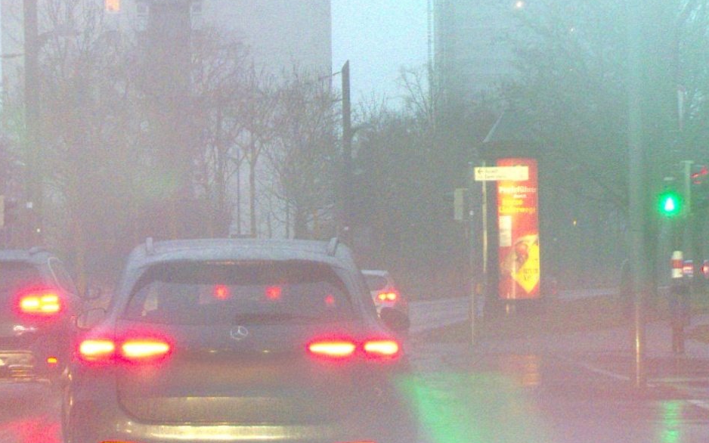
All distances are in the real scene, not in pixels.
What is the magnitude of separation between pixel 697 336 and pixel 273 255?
2.54 meters

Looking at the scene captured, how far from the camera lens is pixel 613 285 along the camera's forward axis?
498 inches

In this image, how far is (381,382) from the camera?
1270 centimetres

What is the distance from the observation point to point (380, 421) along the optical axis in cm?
1267

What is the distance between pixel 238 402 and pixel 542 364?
1.50 m

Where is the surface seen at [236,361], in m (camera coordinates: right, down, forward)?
(-0.58, 0.68, 12.71)

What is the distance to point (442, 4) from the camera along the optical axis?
48.6 meters

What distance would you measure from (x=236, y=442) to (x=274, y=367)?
0.41 metres

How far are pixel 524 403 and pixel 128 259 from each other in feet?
6.75

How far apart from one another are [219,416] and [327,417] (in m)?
0.53

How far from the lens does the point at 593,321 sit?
12.6 metres

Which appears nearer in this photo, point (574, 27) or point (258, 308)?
point (258, 308)

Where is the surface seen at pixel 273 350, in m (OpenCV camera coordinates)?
(-0.40, 0.63, 12.69)

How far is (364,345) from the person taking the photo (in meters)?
12.7

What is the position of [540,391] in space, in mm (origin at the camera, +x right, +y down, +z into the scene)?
(911, 832, 12684)

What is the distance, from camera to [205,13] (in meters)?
12.9

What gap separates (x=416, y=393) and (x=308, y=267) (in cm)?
81

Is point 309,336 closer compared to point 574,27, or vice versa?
point 309,336

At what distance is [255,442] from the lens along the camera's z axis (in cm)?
1265

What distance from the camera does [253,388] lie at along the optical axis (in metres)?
12.7
